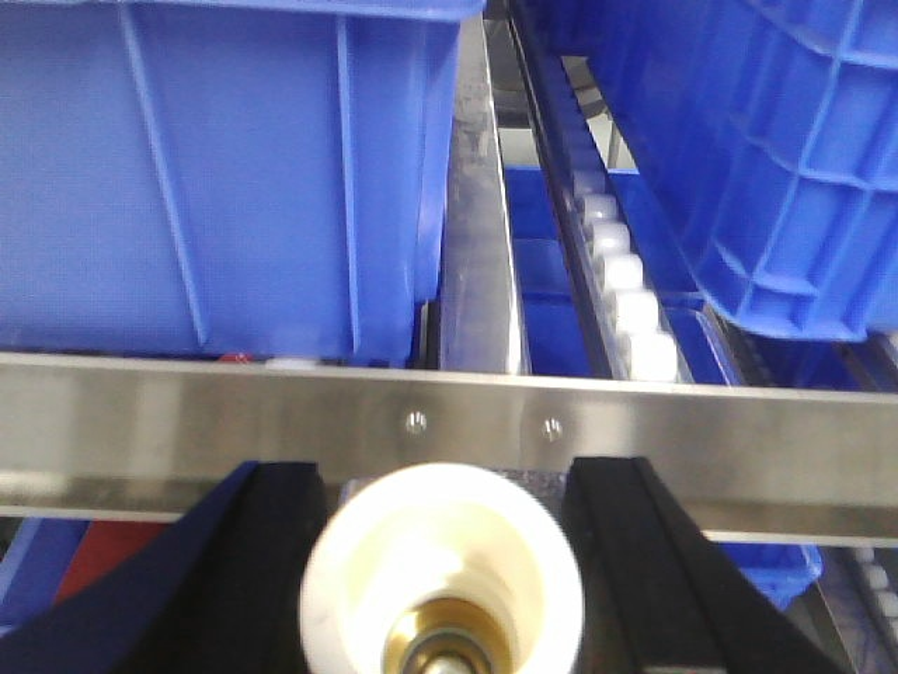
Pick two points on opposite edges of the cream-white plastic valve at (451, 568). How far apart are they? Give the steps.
Actual size ≈ 3.5 cm
Endpoints: (306, 568), (575, 568)
Size in the image = 575 - 306 = 269 px
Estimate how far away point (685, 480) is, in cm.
29.0
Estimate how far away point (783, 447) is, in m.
0.285
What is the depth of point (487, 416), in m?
0.276
